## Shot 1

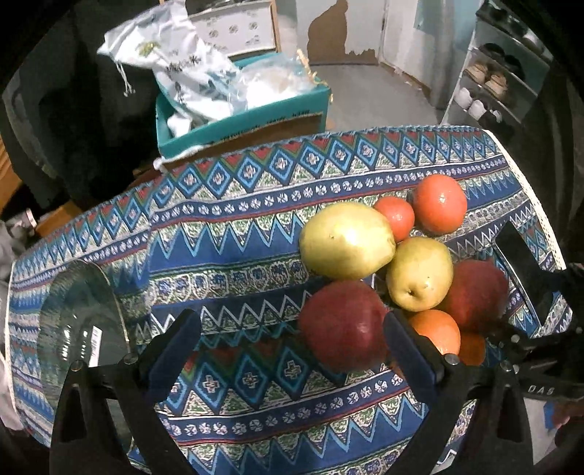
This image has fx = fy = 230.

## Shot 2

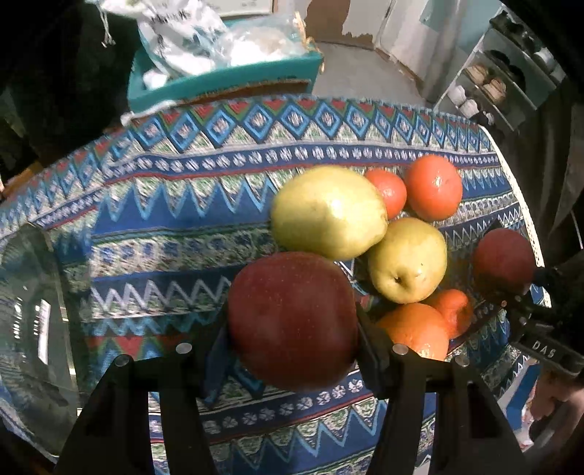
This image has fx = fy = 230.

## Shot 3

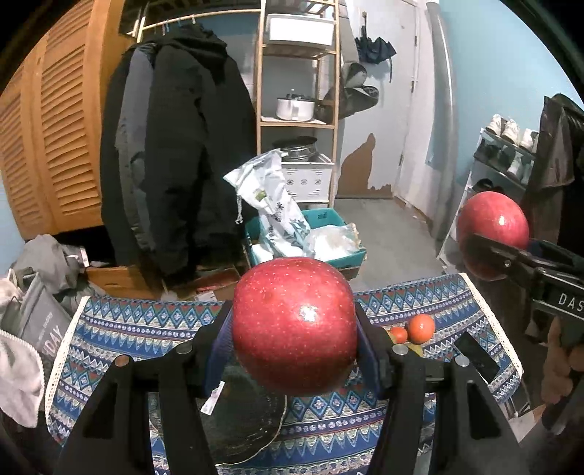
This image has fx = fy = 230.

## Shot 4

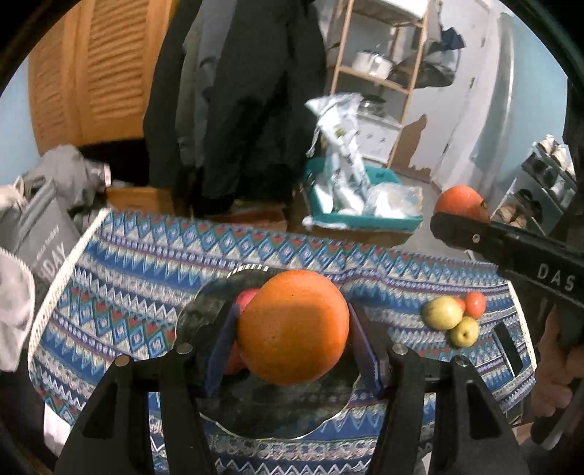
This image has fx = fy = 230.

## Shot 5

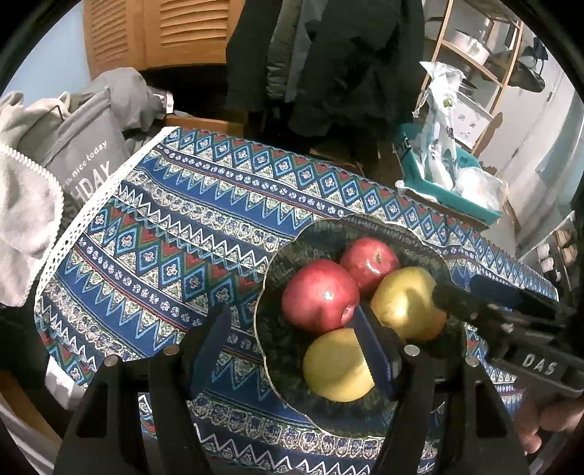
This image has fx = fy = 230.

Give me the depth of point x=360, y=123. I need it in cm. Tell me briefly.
Approximately 50.6 centimeters.
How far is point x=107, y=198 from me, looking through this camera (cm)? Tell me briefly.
Maybe 23.4 centimeters.
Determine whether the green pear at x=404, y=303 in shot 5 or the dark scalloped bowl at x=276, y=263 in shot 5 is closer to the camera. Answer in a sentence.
The green pear sits closer.
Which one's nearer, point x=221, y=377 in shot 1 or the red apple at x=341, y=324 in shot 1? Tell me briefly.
Closer: the red apple at x=341, y=324 in shot 1
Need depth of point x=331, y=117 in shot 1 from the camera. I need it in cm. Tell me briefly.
Maybe 86.5 centimeters.
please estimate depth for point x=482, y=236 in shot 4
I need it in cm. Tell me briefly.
Around 8.5 centimeters.
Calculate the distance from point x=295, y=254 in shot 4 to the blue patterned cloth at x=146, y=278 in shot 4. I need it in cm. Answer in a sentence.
I get 26.9 centimeters.
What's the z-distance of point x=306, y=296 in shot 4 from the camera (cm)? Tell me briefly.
Depth: 9.7 centimeters.
